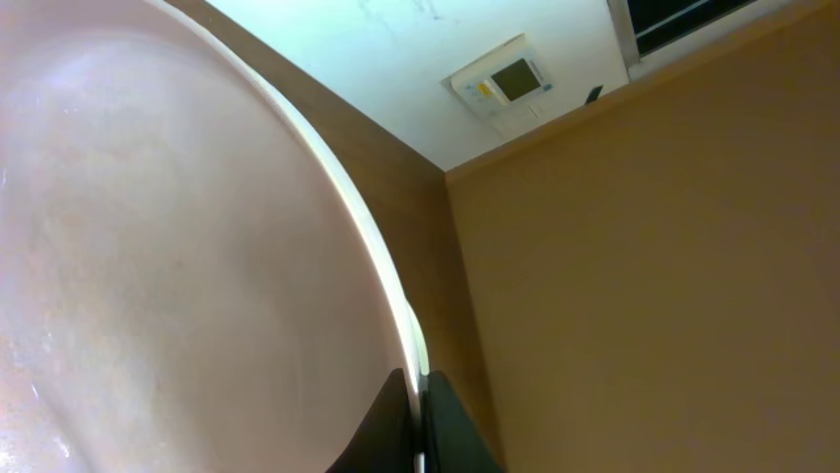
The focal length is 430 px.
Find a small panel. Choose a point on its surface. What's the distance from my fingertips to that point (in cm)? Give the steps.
Where the fingertips would meet: at (415, 391), depth: about 9.5 cm
Small panel: at (505, 83), depth: about 64.0 cm
Ahead = object depth - fingertip depth = 64.0 - 9.5 = 54.5 cm
Right of the fingertips: about 13.6 cm
Down from the fingertips: about -26.3 cm
Distance = sqrt(ahead^2 + right^2 + down^2) = sqrt(54.5^2 + 13.6^2 + (-26.3)^2) = 62.0 cm
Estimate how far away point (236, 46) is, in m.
0.48
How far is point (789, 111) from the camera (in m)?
0.59
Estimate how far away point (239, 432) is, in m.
0.13
